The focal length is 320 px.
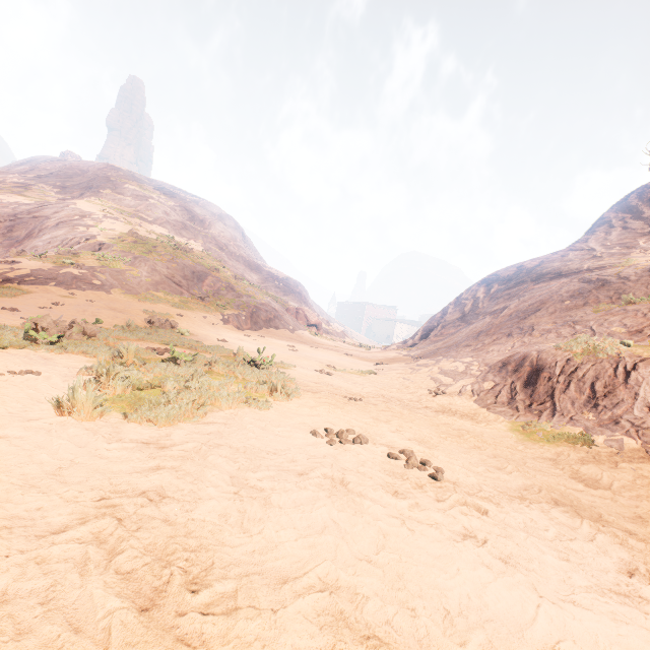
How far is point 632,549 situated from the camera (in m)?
3.05

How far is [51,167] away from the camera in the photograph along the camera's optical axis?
59.4 m

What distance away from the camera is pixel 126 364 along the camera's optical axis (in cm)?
639

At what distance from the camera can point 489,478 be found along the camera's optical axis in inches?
164

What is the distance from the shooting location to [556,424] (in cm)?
683

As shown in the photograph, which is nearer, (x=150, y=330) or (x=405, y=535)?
(x=405, y=535)

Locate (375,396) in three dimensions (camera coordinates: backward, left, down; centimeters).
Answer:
(-854, -132, 188)

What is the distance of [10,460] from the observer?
8.20 feet

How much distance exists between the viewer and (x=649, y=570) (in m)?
2.76

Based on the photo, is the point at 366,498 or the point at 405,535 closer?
the point at 405,535

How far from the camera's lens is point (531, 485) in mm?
4262

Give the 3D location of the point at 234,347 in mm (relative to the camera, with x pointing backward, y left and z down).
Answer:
(-13180, 3686, 927)

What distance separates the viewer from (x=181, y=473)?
2.86 m

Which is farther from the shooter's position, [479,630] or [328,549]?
[328,549]

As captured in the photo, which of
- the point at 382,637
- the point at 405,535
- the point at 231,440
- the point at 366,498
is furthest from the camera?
the point at 231,440

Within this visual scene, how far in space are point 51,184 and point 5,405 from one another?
65.6 metres

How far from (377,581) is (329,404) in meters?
4.54

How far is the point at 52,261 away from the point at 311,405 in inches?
781

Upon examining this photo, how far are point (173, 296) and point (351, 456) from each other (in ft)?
67.9

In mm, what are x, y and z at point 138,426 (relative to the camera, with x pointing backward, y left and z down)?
(-3641, 2088, 1132)

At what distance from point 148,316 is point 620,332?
18.2 m

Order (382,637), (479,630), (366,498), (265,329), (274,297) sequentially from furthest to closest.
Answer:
1. (274,297)
2. (265,329)
3. (366,498)
4. (479,630)
5. (382,637)

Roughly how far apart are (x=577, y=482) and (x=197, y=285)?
25.3 meters
